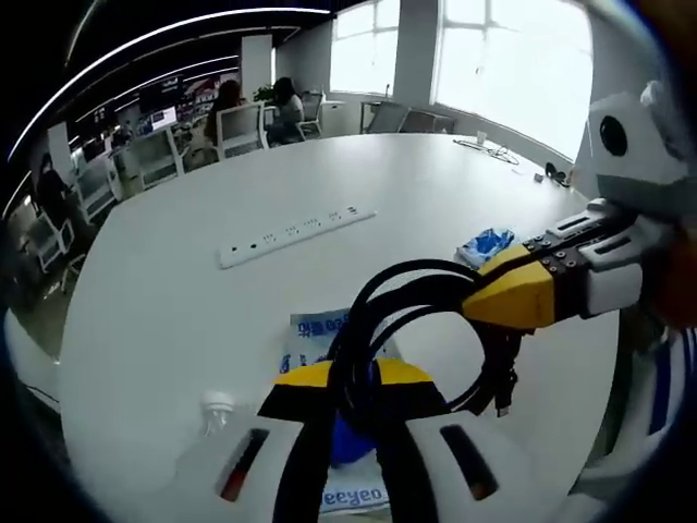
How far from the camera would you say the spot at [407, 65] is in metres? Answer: It's roughly 2.07 m from the lens.
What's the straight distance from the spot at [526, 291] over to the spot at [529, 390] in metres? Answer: Somewhere around 0.23 m.
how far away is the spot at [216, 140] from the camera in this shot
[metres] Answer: Its depth is about 1.63 m.
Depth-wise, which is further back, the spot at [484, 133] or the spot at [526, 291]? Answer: Probably the spot at [484, 133].
